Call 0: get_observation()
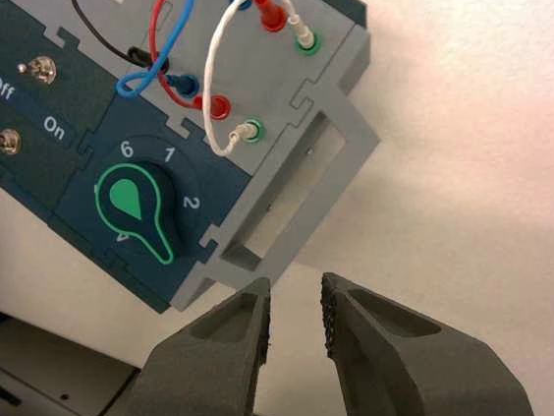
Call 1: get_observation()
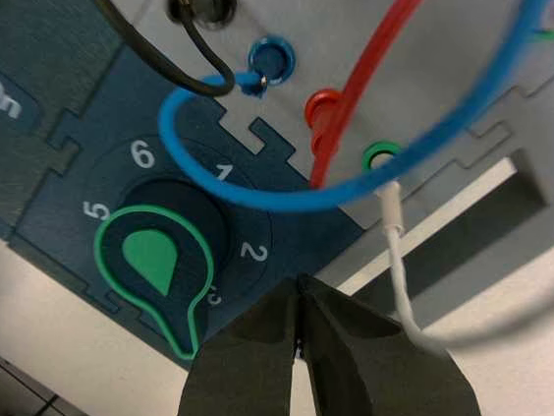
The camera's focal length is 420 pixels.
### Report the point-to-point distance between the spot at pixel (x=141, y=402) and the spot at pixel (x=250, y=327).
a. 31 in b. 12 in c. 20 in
b

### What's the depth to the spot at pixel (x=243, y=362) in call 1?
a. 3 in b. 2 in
a

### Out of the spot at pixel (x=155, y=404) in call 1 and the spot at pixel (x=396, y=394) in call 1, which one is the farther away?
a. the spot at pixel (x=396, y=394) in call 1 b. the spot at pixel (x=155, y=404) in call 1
b

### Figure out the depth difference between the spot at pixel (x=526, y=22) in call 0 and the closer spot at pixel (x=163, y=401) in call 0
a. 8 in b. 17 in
a

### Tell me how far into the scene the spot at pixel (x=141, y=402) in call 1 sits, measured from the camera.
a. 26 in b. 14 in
b

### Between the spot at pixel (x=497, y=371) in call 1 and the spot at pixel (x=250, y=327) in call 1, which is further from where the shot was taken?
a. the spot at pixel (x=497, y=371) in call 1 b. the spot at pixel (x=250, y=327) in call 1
a

